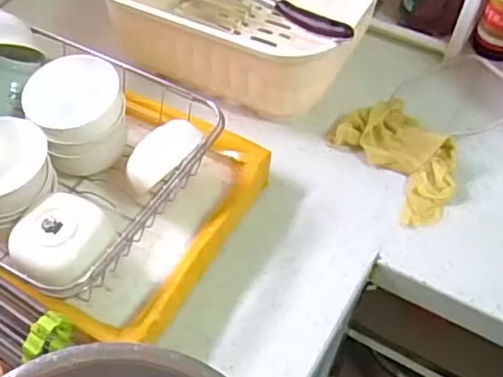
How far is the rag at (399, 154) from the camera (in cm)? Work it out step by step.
Edge pixels: (346, 114), (440, 218)
Real span ~ 16.6 cm
Apparent span = sqrt((440 - 346)**2 + (218 - 114)**2) = 140 px
Focal length ~ 590 px
Distance from the camera = focal length * real span / apparent span = 590 * 16.6 / 140 = 70.0 cm
